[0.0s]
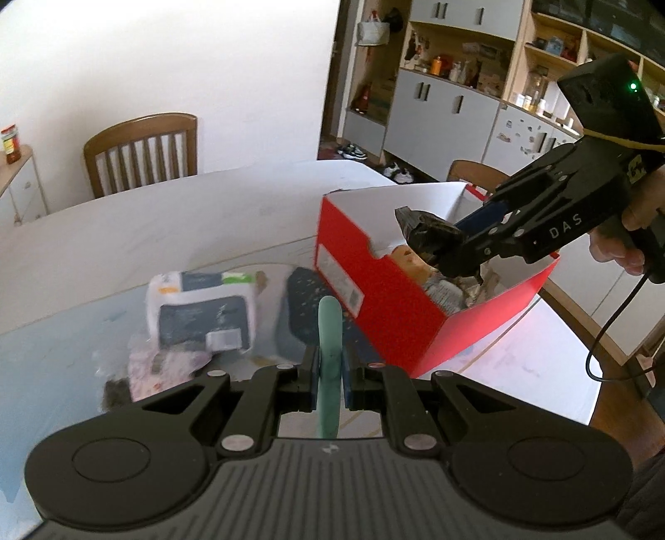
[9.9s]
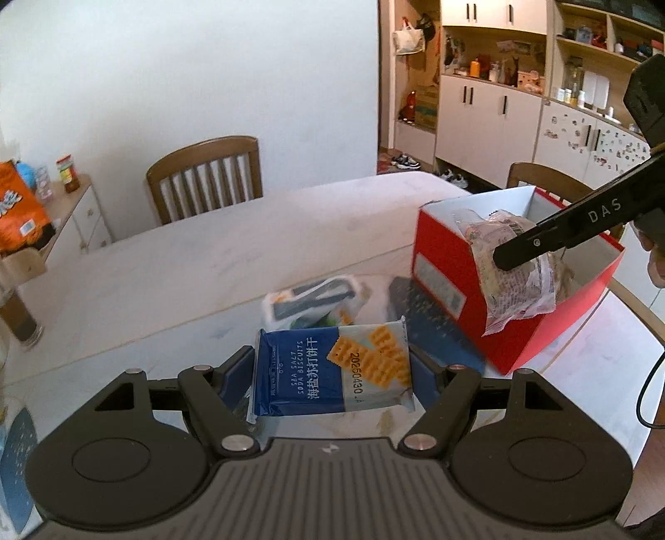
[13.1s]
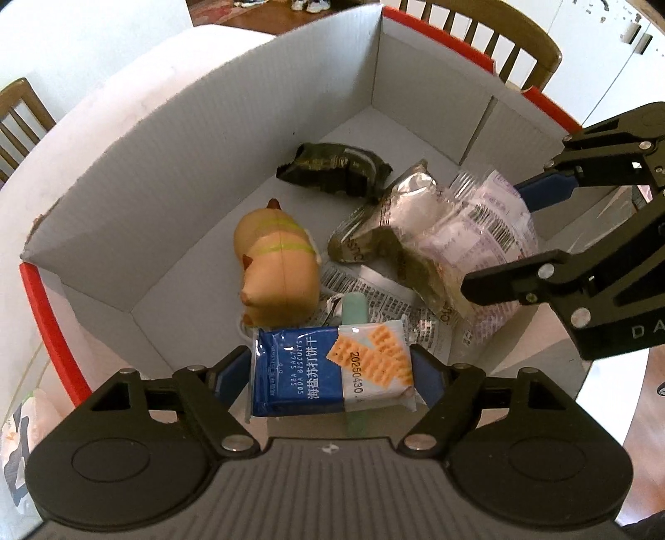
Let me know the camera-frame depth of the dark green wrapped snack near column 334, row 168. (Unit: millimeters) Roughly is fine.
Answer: Roughly 191mm.
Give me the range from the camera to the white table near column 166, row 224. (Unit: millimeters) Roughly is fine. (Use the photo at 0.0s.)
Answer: It's roughly 456mm from the lens.
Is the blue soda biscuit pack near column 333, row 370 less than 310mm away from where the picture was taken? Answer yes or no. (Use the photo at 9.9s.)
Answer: yes
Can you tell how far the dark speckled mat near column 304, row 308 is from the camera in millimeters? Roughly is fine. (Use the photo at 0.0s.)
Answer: 371mm.
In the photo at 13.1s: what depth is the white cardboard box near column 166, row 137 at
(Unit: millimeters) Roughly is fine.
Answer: About 133mm from the camera.
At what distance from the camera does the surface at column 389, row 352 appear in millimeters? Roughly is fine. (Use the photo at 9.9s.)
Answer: 136mm.
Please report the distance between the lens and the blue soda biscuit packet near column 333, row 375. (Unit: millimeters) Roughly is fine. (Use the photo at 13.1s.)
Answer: Depth: 131mm.
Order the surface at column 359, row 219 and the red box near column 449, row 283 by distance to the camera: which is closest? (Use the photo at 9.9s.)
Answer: The red box near column 449, row 283 is closer to the camera.
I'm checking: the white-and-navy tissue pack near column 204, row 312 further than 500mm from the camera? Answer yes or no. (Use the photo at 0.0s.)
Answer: no
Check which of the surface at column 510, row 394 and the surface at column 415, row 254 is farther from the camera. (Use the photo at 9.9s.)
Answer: The surface at column 415, row 254 is deeper.
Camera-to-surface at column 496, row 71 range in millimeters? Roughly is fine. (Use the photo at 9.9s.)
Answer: 1849mm from the camera.
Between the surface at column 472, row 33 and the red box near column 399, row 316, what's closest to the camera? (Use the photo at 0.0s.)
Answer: The red box near column 399, row 316, by the look of it.
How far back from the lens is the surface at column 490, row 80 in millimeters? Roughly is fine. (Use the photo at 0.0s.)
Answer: Roughly 1719mm from the viewpoint.
